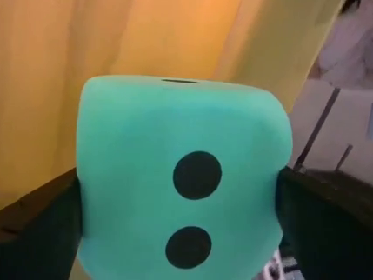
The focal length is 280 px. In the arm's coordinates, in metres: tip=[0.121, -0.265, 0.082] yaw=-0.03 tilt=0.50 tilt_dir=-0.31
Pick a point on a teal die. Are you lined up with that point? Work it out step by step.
Teal die: pixel (179, 176)
Where the gripper would land: (182, 175)
Gap right in the image ≈ -0.009 m
Gap up in the image ≈ 0.011 m
Image right, in the arm's axes = (cos(yaw), sin(yaw)) = (cos(-0.03), sin(-0.03)) = (1.000, -0.030)
Image up, in the arm's axes = (-sin(yaw), cos(yaw)) = (0.030, 1.000)
Move = gap right × image right + gap up × image up = -0.009 × (1.000, -0.030) + 0.011 × (0.030, 1.000) = (-0.009, 0.011) m
New position = tip + move = (0.121, -0.265) + (-0.009, 0.011) = (0.112, -0.254) m
Distance to move = √((-0.009)² + 0.011²) = 0.014 m
Lined up (within 0.02 m)? 0.014 < 0.02, so yes
